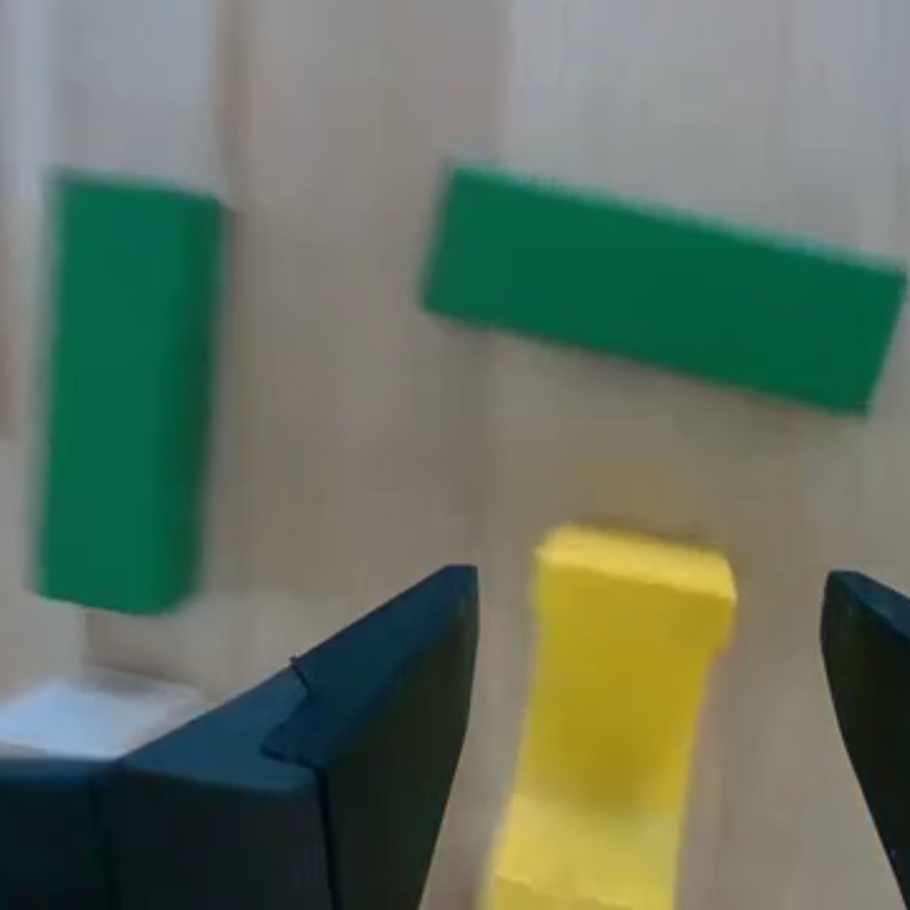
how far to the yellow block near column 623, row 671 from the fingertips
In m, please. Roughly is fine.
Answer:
0.03
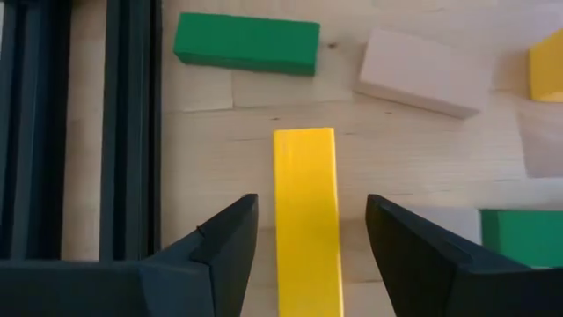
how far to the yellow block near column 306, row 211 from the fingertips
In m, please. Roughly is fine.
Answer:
0.03
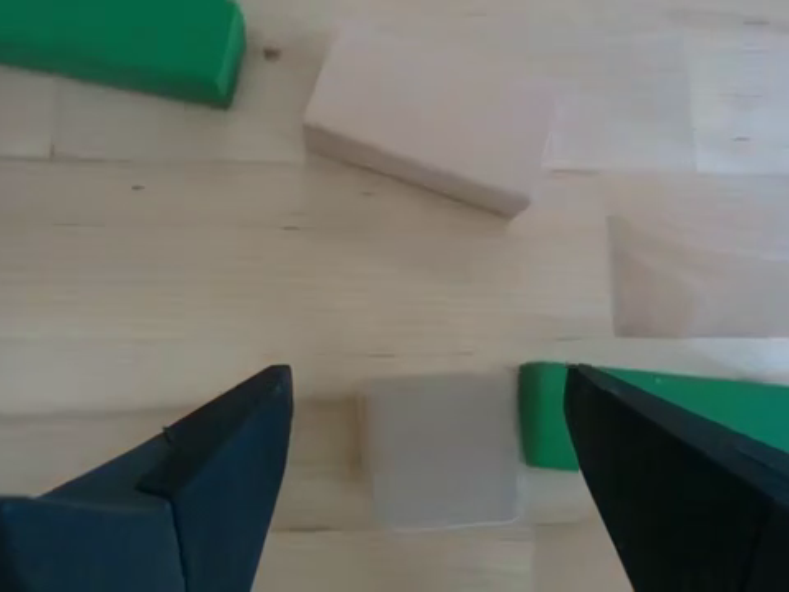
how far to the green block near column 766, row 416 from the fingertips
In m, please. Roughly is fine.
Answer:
0.10
